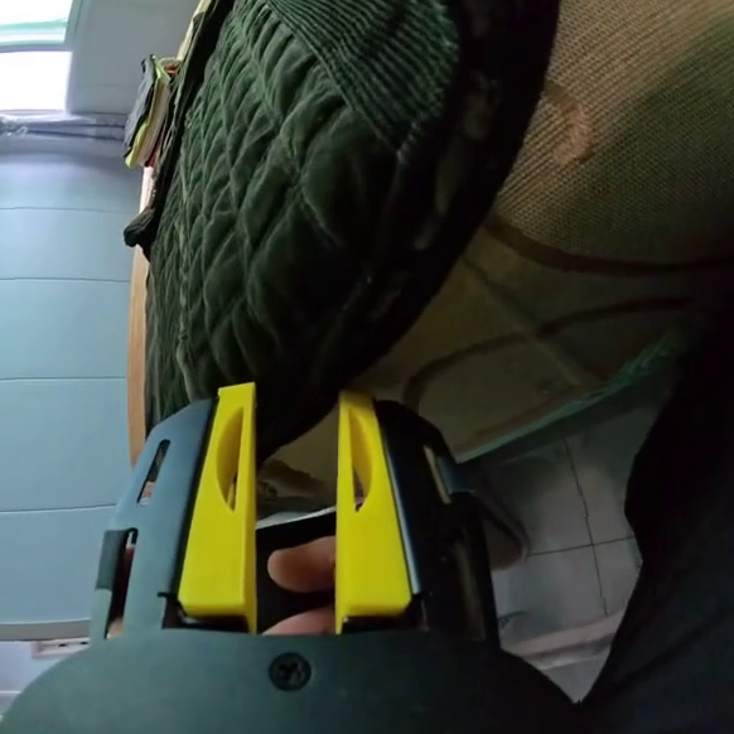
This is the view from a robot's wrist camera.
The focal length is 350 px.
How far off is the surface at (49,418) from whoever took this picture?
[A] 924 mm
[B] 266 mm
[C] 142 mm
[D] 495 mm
[A]
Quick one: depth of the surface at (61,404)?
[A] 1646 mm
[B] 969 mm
[B]
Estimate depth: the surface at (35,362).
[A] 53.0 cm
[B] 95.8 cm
[B]
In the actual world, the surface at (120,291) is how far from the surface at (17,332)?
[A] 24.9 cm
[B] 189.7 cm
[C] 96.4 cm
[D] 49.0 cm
[D]
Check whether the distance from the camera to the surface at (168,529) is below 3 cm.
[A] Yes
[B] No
[B]
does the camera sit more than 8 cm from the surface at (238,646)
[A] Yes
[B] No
[B]
